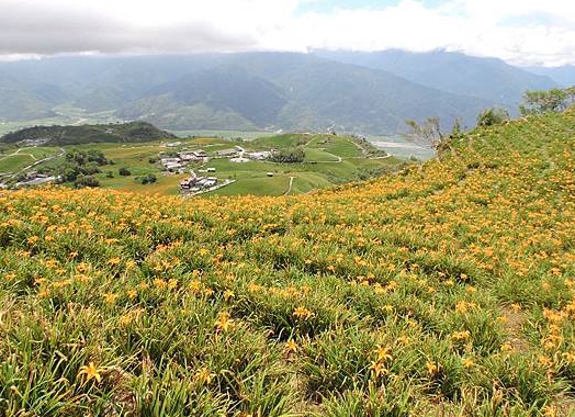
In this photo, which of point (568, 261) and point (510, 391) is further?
point (568, 261)

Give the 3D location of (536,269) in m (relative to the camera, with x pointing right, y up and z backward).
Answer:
(6.64, -1.62, -9.49)

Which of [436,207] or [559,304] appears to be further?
[436,207]

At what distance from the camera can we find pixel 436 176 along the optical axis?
2247cm

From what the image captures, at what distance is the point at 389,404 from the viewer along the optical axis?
3.74m

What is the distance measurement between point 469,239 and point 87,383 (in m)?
12.1

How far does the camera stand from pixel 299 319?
5400mm

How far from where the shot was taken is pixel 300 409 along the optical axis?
4082 millimetres

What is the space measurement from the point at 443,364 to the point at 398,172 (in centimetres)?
2387

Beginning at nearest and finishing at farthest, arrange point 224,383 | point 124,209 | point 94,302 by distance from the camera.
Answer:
point 224,383
point 94,302
point 124,209

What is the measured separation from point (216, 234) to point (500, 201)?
14767mm

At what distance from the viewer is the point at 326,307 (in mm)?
5573

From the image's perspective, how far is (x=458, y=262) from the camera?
9242 mm

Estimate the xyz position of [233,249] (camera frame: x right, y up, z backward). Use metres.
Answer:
(-1.30, -0.98, -8.26)

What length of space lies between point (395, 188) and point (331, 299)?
50.1 ft

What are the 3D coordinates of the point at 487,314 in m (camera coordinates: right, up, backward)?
(3.48, -1.84, -6.19)

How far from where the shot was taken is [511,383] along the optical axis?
461cm

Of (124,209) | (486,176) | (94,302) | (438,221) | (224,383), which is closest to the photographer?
(224,383)

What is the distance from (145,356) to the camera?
13.5 ft

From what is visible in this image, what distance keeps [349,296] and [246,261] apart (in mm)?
2458

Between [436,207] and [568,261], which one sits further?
[436,207]

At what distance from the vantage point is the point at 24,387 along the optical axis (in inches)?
122

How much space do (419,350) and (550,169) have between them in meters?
22.7
